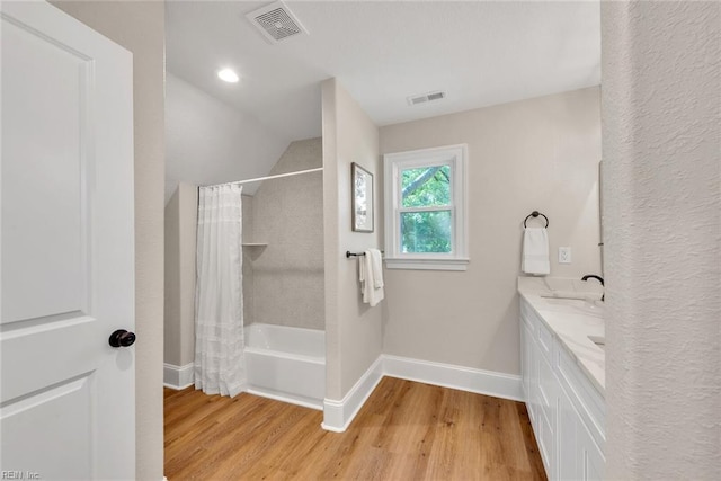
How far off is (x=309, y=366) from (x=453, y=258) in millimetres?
1528

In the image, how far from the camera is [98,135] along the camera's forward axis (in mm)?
973

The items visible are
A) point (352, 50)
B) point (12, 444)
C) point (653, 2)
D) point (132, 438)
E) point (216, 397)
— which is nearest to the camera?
point (653, 2)

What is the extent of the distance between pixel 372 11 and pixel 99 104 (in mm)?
1263

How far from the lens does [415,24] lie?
1523 millimetres

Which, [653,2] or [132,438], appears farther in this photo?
[132,438]

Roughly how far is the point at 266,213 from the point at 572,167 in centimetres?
293

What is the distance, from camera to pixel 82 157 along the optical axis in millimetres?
935

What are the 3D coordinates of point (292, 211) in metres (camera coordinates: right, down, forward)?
(-0.75, -0.32, 3.13)

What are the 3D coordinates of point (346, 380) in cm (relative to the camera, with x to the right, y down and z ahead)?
(-10, 102, 209)

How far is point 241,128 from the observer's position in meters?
2.57

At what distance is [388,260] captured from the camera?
9.16 ft

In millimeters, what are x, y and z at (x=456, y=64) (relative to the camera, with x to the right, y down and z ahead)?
(634, -1157, 1879)

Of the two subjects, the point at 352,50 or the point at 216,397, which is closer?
the point at 352,50

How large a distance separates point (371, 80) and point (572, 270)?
2102 mm

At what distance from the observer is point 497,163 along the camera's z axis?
7.98ft

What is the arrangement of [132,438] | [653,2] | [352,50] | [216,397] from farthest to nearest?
1. [216,397]
2. [352,50]
3. [132,438]
4. [653,2]

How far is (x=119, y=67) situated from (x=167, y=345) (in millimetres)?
2409

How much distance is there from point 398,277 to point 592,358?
1.85m

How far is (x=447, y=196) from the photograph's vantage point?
2654mm

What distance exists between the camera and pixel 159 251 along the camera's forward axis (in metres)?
1.30

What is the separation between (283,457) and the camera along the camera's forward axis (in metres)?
1.71

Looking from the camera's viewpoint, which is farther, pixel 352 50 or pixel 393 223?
pixel 393 223
